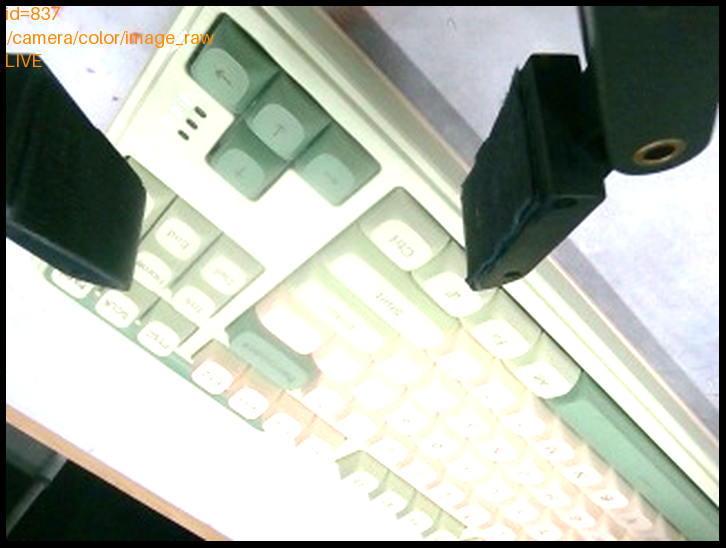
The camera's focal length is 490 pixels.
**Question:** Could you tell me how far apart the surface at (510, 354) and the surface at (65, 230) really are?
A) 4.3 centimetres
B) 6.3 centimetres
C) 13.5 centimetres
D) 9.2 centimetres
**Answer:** C

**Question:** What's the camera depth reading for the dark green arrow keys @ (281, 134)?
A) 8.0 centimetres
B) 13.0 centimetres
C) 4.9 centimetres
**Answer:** B

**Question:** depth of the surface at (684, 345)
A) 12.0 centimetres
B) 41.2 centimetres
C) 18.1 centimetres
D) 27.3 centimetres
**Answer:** C

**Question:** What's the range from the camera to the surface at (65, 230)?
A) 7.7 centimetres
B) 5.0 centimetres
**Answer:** A

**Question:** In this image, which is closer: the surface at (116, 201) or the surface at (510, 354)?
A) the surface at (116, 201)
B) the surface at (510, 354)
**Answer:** A

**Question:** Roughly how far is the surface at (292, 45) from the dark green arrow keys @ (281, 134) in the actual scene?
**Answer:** 2.2 centimetres

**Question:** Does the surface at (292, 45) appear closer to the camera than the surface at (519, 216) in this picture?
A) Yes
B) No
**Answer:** B

